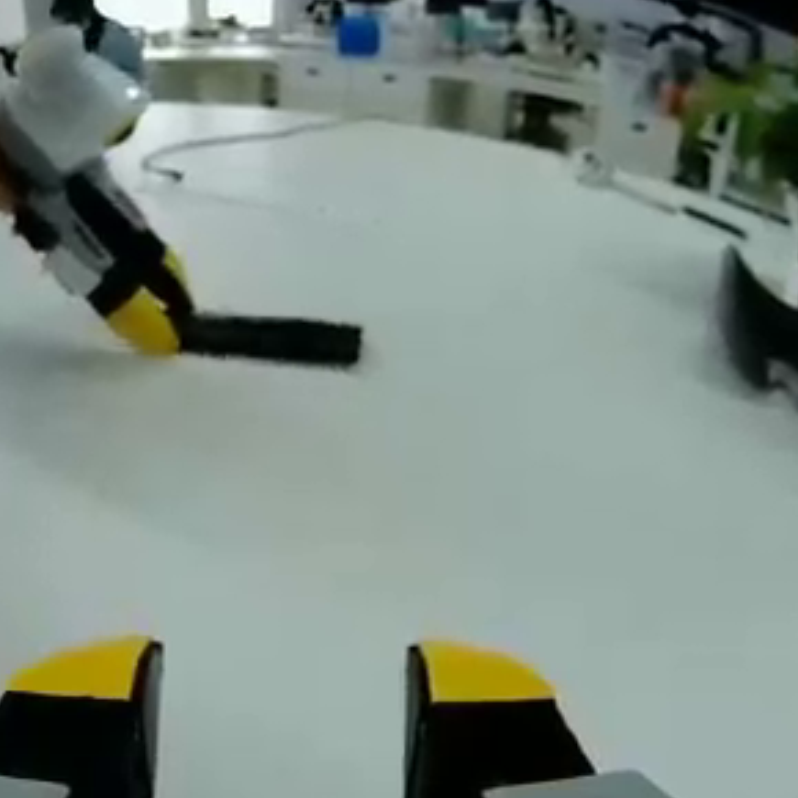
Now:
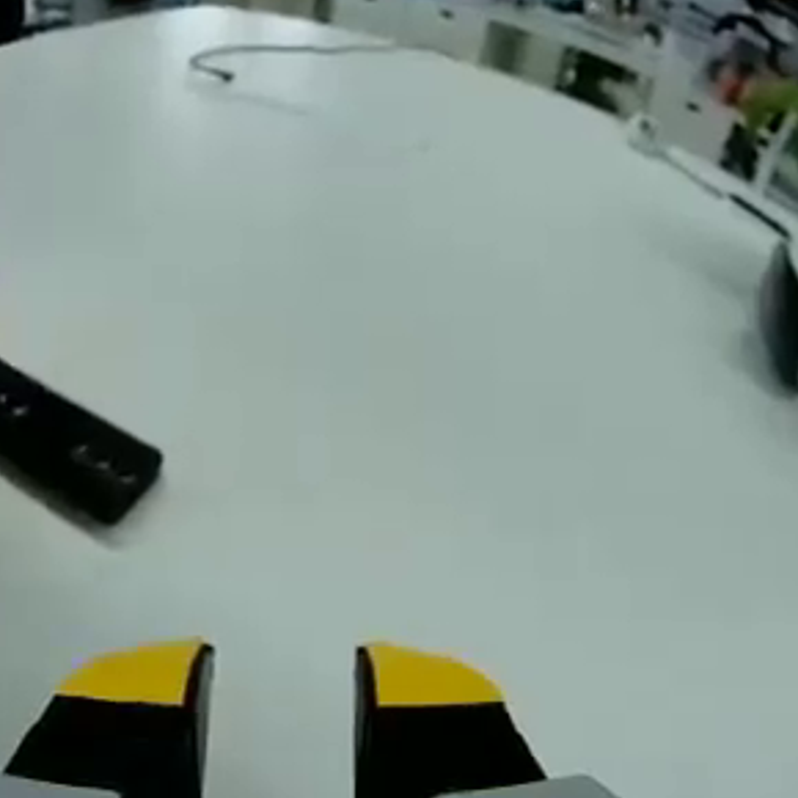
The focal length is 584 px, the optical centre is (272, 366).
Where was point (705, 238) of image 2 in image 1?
[660, 256]
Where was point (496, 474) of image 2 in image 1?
[474, 524]
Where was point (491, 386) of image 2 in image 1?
[461, 441]
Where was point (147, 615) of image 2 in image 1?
hidden
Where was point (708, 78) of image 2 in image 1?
[650, 94]
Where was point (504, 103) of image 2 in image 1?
[454, 159]
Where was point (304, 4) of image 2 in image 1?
[250, 88]
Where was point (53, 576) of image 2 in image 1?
hidden
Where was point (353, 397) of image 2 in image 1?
[328, 472]
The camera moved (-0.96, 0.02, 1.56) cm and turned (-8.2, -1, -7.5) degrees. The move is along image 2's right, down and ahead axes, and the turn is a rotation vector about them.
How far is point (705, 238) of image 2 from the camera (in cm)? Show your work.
In image 1: (660, 256)
Lens distortion: too large to triangulate
Depth by eye ≈ 49.5 cm
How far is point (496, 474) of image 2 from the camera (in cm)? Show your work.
In image 1: (474, 524)
Lens distortion: too large to triangulate
Depth by eye ≈ 24.2 cm
